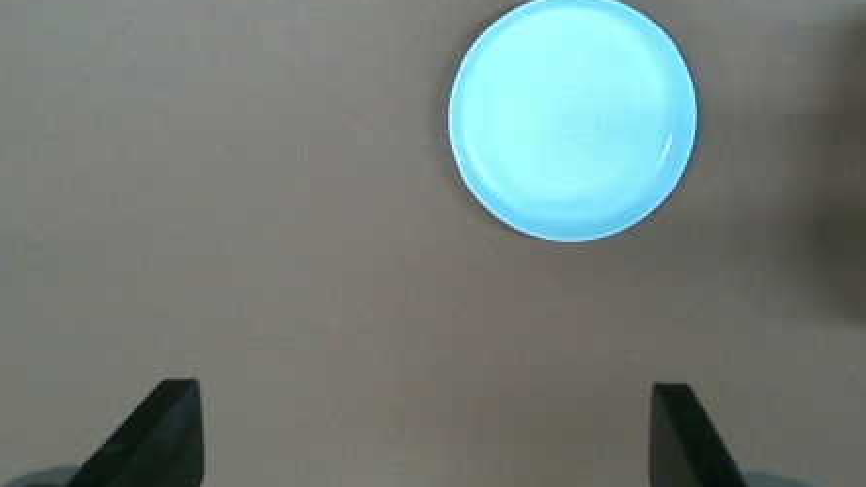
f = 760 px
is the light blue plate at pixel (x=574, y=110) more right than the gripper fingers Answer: yes
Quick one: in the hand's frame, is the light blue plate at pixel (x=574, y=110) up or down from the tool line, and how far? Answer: Move 4.6 centimeters up.
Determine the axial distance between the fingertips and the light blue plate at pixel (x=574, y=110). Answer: Close to 42.7 centimeters.
